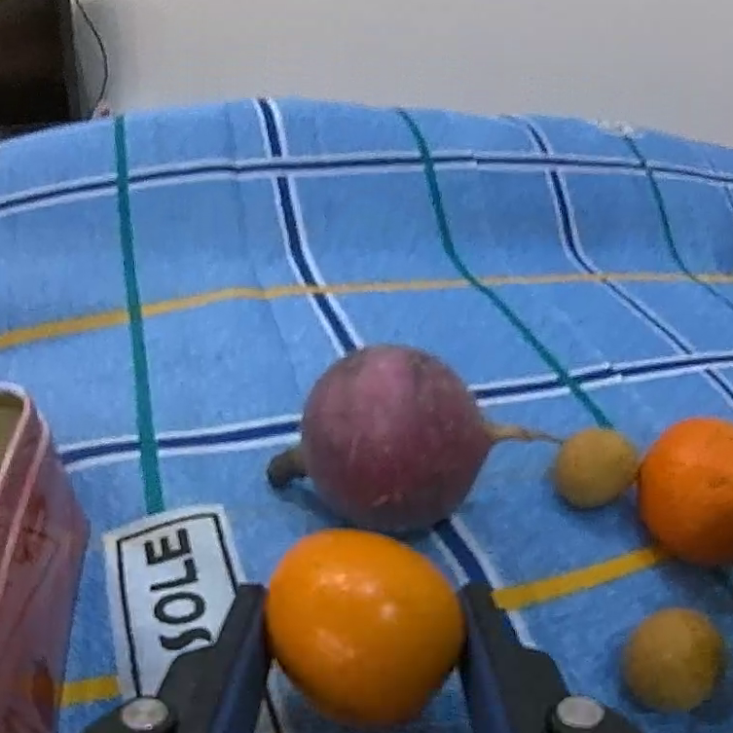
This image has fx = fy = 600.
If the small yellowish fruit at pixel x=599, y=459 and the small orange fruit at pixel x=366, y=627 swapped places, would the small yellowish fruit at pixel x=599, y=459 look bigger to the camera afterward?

Yes.

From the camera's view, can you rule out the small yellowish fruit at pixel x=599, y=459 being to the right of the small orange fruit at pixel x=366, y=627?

No.

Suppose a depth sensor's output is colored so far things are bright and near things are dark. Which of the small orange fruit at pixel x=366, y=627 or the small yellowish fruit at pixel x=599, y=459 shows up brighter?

The small yellowish fruit.

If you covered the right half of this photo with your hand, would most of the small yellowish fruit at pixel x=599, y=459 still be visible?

No.

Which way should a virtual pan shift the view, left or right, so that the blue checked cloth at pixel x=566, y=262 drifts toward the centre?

Right.

